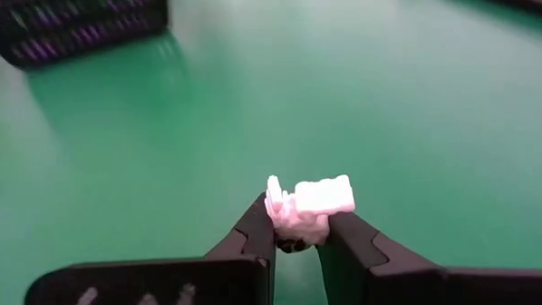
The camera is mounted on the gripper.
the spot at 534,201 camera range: 14.6 cm
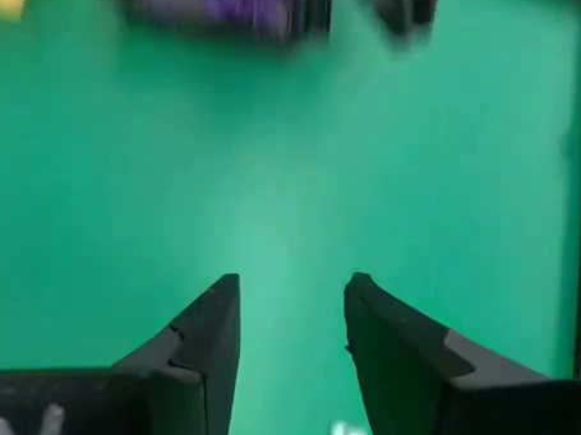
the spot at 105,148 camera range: 30.1 cm
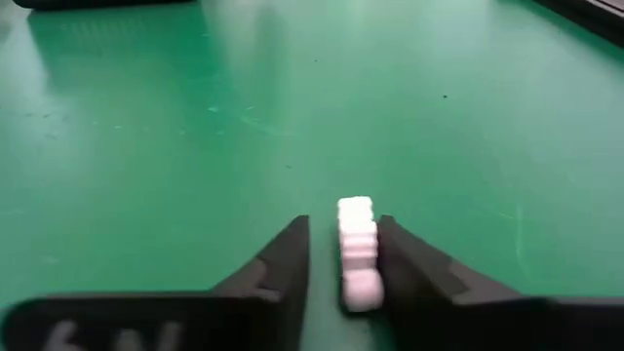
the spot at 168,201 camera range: 13.4 cm
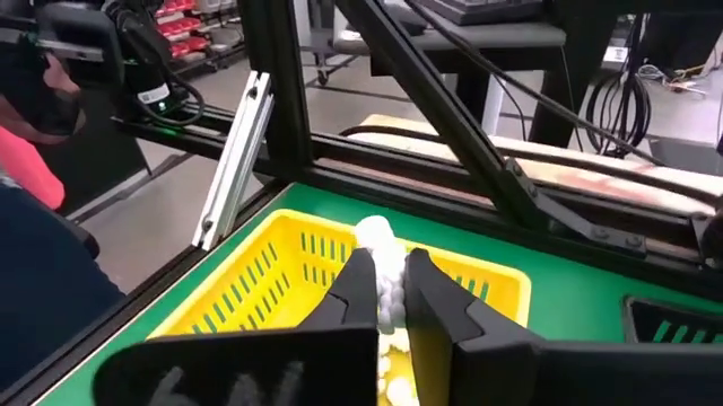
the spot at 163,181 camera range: 185.1 cm
